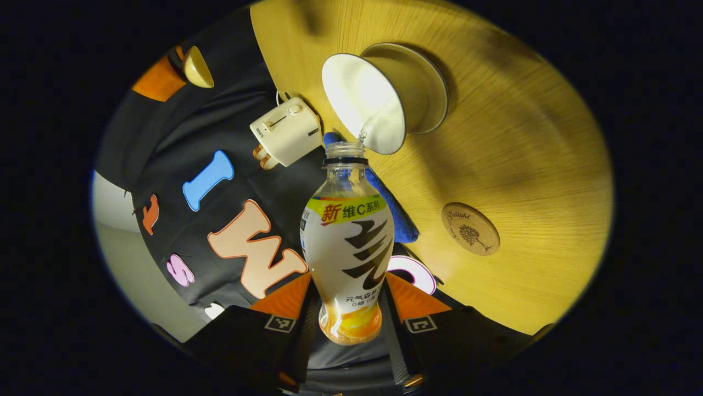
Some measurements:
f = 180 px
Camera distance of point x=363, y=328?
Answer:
0.101 metres
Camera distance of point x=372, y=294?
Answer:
0.095 metres
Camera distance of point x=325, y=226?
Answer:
0.080 metres
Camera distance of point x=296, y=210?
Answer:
0.615 metres
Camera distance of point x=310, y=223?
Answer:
0.084 metres
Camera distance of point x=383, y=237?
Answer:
0.085 metres
